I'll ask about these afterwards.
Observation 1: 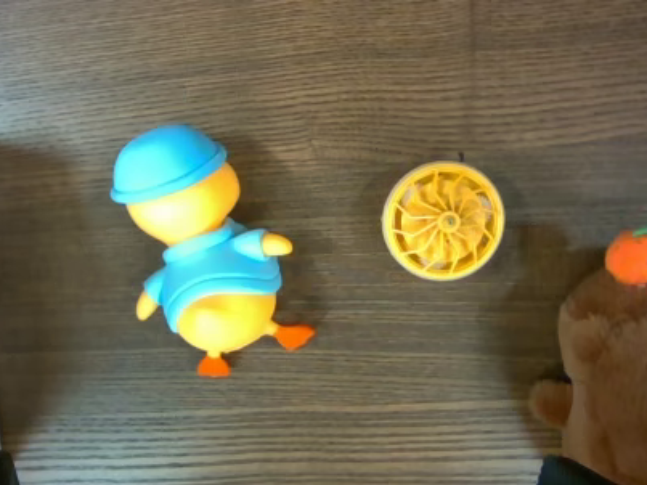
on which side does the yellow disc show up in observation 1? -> right
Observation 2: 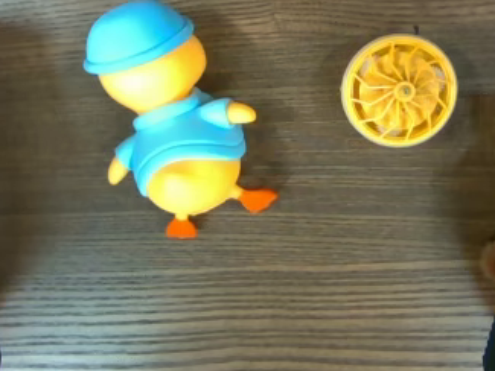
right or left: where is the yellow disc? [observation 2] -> right
